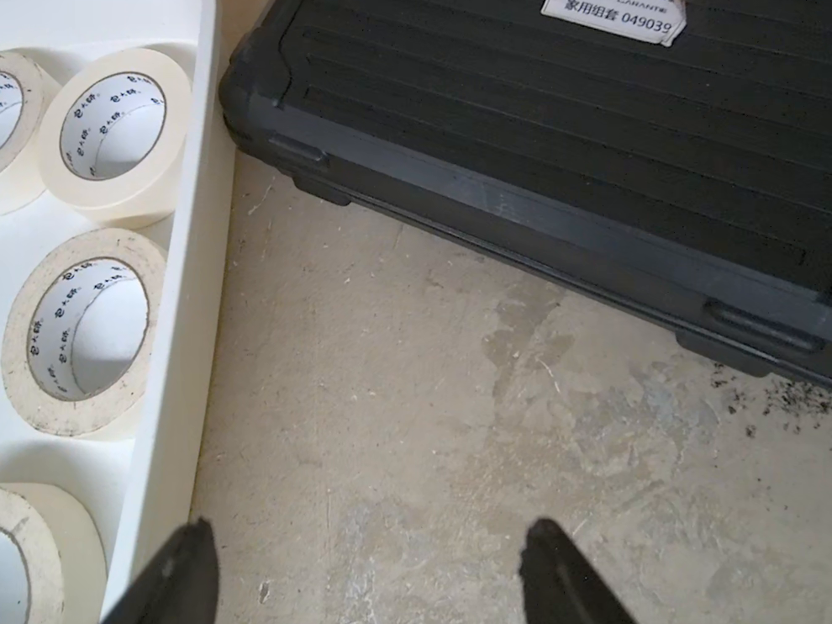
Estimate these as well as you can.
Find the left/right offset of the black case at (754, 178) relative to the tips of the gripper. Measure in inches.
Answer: 6.6 in to the right
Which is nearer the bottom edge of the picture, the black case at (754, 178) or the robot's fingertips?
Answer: the robot's fingertips
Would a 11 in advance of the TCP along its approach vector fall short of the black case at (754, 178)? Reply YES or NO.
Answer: NO
